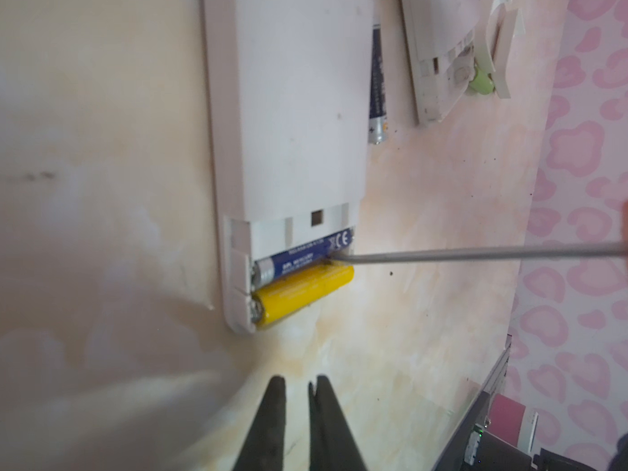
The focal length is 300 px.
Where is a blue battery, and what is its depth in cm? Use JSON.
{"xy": [298, 262], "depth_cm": 9.1}
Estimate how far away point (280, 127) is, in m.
0.076
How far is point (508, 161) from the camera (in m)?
0.342
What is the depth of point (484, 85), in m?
0.213
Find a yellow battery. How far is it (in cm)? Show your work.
Position in the image: (302, 290)
Edge pixels: (291, 274), (308, 305)
Size in the image = √((308 - 291)² + (305 - 274)²) = 35 px
True size ≈ 1.0 cm
Distance from the camera = focal length · true size / size in the image = 300 · 1.0 / 35 = 8.6 cm
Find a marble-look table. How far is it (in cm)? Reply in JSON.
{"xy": [16, 185], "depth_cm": 5.3}
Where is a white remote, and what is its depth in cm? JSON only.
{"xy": [288, 90], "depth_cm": 7.6}
